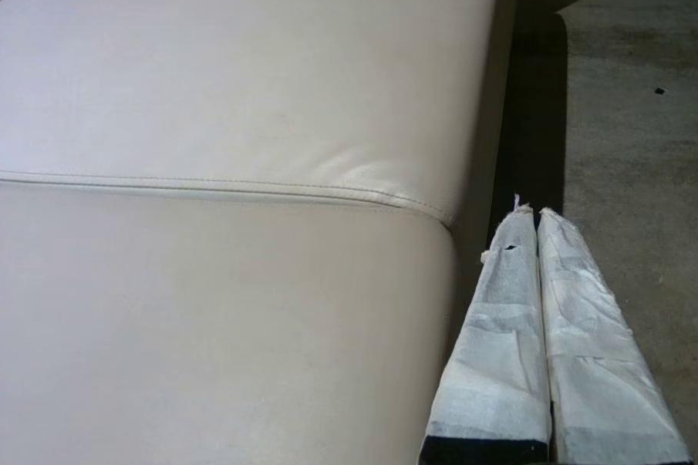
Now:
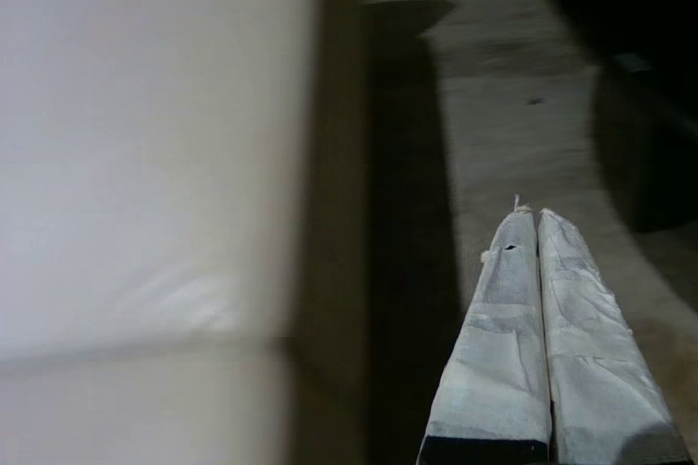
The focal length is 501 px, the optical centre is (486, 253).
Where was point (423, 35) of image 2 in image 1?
[562, 12]
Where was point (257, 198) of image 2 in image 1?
[441, 102]
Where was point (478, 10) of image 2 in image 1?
out of view
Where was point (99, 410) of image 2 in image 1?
[303, 241]
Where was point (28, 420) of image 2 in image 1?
[250, 238]
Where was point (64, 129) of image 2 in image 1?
[287, 23]
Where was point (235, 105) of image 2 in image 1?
[428, 24]
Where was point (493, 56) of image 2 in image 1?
[624, 42]
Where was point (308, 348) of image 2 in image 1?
[463, 238]
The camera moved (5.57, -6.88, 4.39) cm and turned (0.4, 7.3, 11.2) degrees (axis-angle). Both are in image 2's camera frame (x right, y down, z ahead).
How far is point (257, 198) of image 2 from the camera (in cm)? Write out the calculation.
Same point in image 1: (441, 102)
Lens distortion: small
Corrected for the turn = (441, 102) rotated by (-0.4, -7.3, -11.2) degrees = (347, 120)
Parallax in x = 347 - 257 = 90 px
Pixels from centre = 347 - 486 = -139 px
Depth = (focal length × move right - pixels from centre × move ahead) / parallax = (501 × 5.57 - (-139) × 4.39) / 90 = (2790.57 - (-610.21)) / 90 = 3400.78 / 90 = 37.8 cm
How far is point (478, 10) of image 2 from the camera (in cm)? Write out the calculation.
Same point in image 1: out of view, so can't triangulate
Estimated depth ≈ 120.7 cm
